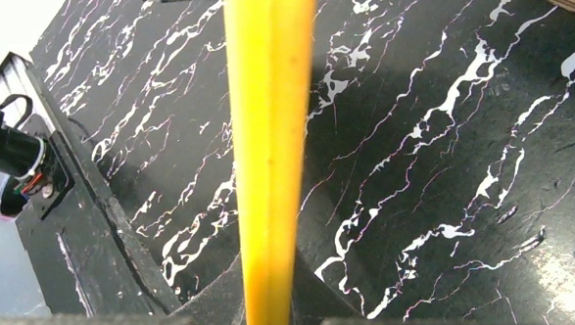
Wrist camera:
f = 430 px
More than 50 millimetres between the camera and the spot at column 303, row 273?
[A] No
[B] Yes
B
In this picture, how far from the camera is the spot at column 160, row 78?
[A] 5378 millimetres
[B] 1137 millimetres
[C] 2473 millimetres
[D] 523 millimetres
D
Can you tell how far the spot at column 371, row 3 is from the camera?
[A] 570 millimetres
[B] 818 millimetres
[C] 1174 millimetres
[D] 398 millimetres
D
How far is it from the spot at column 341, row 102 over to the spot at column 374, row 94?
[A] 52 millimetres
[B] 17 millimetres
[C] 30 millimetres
C
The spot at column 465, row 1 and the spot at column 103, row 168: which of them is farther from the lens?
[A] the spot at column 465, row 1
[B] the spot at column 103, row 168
B
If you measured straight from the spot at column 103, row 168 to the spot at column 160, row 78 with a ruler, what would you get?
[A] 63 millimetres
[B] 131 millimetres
B
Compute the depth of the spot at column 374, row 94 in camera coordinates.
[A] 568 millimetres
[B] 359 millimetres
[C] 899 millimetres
B
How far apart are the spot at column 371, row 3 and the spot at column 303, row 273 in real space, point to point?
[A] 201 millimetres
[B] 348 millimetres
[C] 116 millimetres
B
